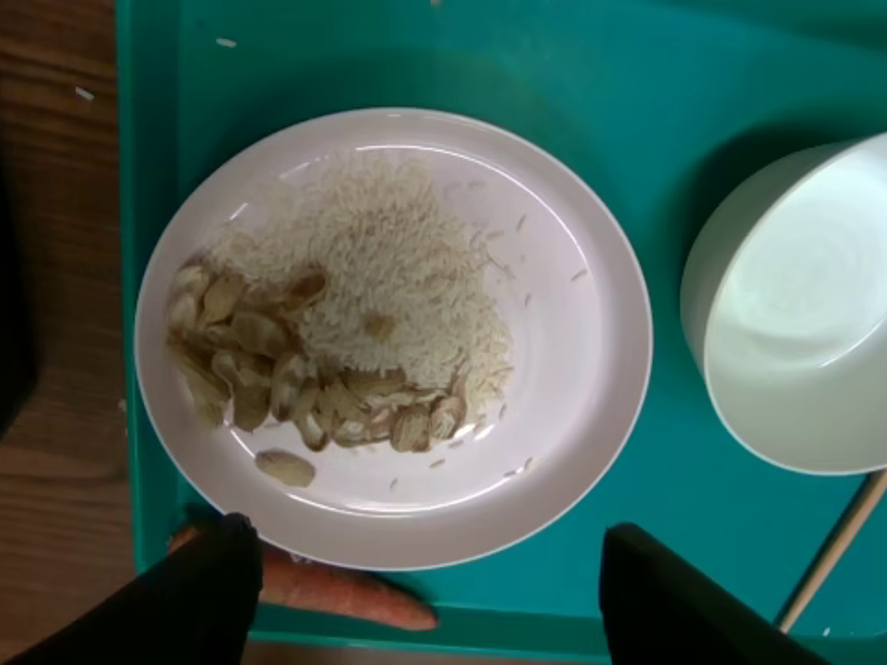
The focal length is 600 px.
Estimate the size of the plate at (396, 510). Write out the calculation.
Actual span: about 18.5 cm
Opposite edges: (133, 339), (651, 339)
Span in the image = 651 - 133 = 518 px
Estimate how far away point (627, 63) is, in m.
0.199
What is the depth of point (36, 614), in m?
0.288
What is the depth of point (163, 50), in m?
0.187
